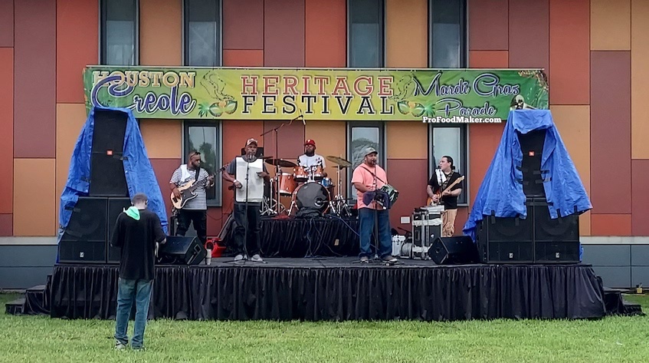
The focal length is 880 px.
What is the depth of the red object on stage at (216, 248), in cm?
1293.0
